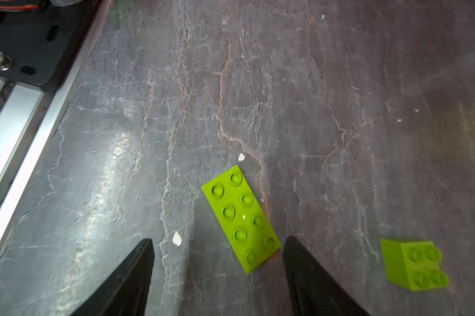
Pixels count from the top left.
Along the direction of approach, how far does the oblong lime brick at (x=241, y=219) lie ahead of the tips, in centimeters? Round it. Still 4 centimeters.
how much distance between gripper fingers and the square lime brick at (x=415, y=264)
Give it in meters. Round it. About 0.17 meters from the square lime brick at (x=415, y=264).
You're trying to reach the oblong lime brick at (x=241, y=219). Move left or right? Right, that's it.
